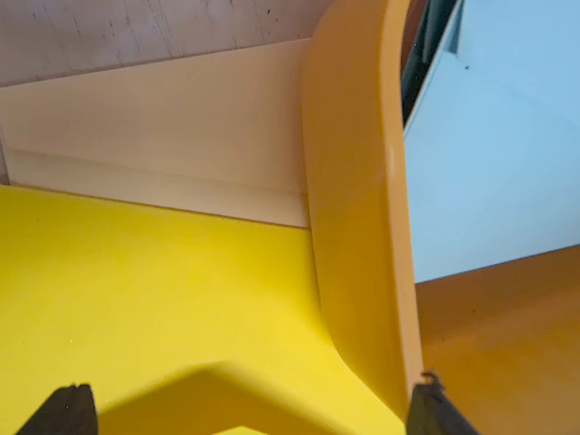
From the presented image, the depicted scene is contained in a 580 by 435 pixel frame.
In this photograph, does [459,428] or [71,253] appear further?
[71,253]

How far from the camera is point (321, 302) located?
18.1 centimetres

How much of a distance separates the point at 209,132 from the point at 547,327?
16.5 cm

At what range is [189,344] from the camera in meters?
0.17

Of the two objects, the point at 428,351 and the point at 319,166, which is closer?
the point at 319,166

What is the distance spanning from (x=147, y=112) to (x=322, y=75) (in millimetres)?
57

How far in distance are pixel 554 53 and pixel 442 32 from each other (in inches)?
1.34

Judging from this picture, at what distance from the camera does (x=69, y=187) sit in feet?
0.48

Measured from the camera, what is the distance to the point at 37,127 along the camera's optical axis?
0.456 feet

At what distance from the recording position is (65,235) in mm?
148

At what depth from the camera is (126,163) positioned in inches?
6.04

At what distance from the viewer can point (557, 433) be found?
7.18 inches

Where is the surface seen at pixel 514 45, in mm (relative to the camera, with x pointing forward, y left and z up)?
(122, -54, 40)

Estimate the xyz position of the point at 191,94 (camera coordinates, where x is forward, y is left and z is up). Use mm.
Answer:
(160, 33, 39)

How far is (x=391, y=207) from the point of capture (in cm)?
12.0

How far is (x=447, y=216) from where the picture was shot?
168mm

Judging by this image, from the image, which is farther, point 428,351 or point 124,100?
point 428,351

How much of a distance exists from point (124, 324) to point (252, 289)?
4.6 cm

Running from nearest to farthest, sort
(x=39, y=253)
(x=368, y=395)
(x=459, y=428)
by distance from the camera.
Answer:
(x=459, y=428) < (x=39, y=253) < (x=368, y=395)

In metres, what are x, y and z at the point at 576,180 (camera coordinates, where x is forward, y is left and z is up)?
(0.181, -0.097, 0.014)

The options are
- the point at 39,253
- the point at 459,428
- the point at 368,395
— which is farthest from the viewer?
the point at 368,395

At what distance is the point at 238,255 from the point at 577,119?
0.364ft
